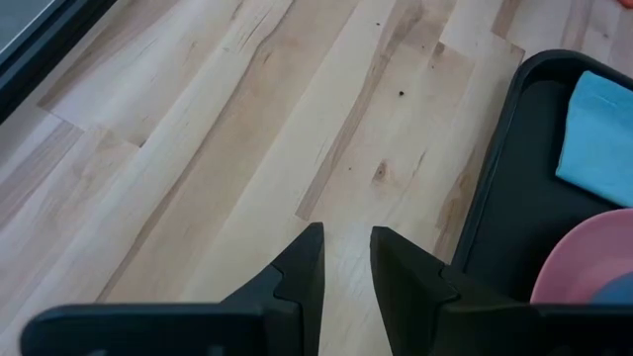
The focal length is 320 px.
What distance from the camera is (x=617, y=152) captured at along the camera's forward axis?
12.00 inches

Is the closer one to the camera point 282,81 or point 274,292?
point 274,292

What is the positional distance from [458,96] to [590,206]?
15.9 centimetres

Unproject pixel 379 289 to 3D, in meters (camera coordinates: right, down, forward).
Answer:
(0.018, 0.033, 0.098)

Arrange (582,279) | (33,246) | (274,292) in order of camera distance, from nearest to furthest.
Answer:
1. (274,292)
2. (33,246)
3. (582,279)

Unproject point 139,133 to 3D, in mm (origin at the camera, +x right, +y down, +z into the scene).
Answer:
(-146, -40, 258)

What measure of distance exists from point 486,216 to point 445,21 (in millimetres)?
206

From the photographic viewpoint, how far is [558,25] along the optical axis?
0.355 metres

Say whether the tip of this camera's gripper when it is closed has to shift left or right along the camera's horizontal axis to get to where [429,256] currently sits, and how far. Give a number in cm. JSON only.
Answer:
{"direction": "right", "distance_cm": 1.8}

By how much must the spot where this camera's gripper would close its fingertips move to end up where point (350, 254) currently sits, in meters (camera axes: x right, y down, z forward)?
(0.015, 0.039, 0.148)

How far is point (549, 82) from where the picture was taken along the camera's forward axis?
1.066 feet

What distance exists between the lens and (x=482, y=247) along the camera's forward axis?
0.888 ft

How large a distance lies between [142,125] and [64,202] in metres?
0.081

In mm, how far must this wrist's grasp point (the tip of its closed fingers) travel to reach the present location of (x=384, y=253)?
20

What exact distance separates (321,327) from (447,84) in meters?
0.250

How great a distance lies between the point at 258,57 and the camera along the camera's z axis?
29.1 centimetres

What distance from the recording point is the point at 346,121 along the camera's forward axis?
287 millimetres

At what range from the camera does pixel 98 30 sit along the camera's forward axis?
0.276m

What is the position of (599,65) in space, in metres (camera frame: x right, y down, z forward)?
(0.283, -0.118, 0.320)

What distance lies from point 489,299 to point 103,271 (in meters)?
0.258

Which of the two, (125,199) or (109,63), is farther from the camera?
(109,63)

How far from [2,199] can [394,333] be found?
0.293 m

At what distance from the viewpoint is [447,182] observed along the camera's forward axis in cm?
28.5

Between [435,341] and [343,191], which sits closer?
[435,341]

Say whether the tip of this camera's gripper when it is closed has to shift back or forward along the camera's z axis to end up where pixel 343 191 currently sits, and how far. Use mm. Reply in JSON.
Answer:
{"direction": "forward", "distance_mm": 160}

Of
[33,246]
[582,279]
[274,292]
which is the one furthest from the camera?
[582,279]

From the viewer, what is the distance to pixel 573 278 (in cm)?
26.6
